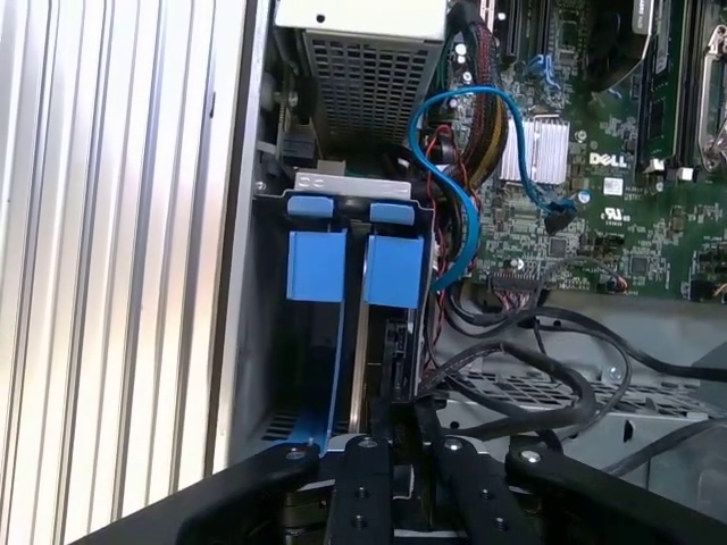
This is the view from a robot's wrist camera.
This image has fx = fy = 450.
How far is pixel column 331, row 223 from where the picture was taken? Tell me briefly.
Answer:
It's about 17.5 cm away.
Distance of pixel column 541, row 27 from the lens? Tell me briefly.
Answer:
Pixel column 541, row 27 sits about 30.7 cm away.
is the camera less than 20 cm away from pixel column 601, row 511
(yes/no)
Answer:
yes
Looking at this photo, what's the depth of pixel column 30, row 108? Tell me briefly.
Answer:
Maybe 31.9 cm.
